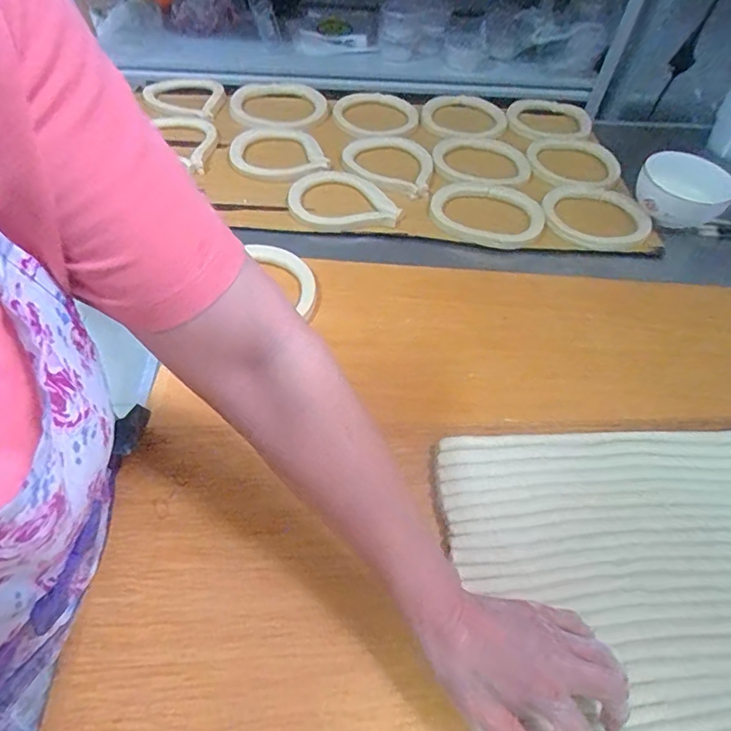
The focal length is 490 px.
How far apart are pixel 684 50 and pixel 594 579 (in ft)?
5.109

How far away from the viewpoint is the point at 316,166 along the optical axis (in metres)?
0.847

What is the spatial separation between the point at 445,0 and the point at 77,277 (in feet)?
5.750

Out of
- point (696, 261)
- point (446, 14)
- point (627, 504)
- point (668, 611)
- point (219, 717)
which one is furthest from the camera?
point (446, 14)

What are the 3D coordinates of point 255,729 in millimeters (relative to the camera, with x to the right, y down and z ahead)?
(-82, 269, 366)

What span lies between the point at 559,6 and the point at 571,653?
6.428 ft

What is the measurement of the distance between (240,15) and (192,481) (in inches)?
67.46

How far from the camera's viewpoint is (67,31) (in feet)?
0.624

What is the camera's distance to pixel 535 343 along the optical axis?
646mm

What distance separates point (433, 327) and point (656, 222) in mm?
484

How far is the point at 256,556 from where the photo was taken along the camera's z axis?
0.437 meters

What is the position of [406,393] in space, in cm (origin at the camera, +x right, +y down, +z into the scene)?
(4.8, 3.3, 58.5)

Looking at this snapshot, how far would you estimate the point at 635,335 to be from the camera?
67.1 cm

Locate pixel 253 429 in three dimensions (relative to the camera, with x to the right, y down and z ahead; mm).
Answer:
(-68, 39, 301)

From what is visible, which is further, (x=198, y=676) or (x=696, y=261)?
(x=696, y=261)

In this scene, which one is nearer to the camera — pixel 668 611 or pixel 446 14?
pixel 668 611

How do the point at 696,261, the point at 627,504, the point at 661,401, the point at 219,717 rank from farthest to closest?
the point at 696,261
the point at 661,401
the point at 627,504
the point at 219,717

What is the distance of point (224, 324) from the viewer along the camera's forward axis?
0.882 feet

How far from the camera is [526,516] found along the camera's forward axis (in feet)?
1.530

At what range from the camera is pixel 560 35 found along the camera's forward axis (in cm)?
178.5

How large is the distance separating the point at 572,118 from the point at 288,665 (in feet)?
3.794

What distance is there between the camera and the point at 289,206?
75.5 centimetres

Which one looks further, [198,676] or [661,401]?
[661,401]
